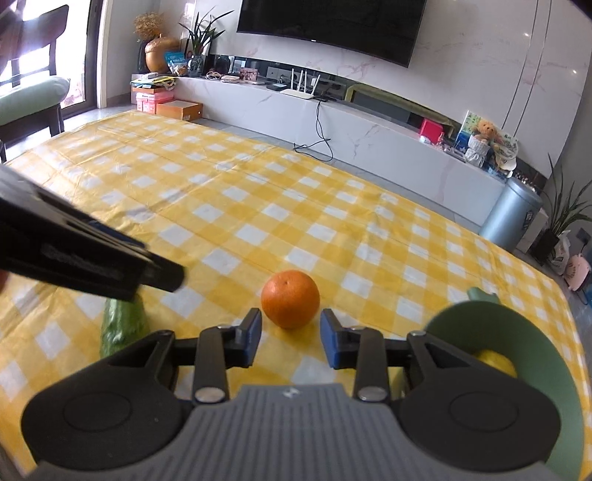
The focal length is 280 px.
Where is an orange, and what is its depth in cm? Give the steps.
Pixel: (290, 298)
Edges: (268, 280), (313, 317)
Span in pixels = √((313 − 268)² + (317 − 280)²) = 58 px
Physical span ≈ 4.6 cm
Distance = focal length × physical span ÷ span in pixels = 280 × 4.6 ÷ 58 = 22.2 cm
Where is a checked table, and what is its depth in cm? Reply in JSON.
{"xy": [229, 192], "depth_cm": 36.3}
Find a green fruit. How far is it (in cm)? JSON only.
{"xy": [120, 326], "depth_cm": 15.2}
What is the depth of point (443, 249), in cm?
36.7
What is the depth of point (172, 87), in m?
1.78
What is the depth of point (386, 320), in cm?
24.9
